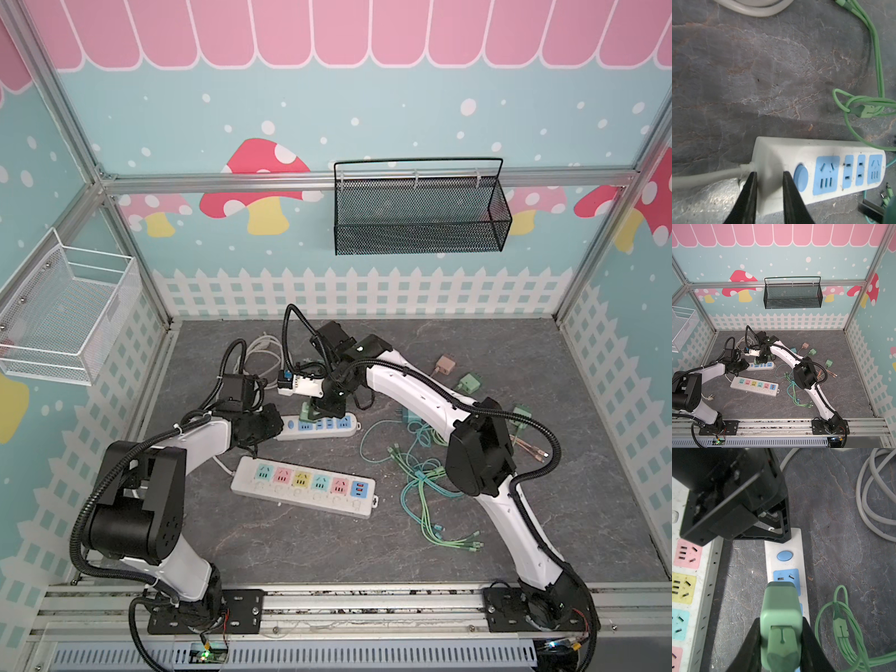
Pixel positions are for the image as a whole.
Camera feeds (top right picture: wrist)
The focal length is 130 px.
> Can you confirm the small strip @ column 830, row 147 lies to the right of the end effector? Answer yes or no.
yes
> Along the approach vector, what's the offset from the TCP to the small strip @ column 830, row 147?
0.032 m
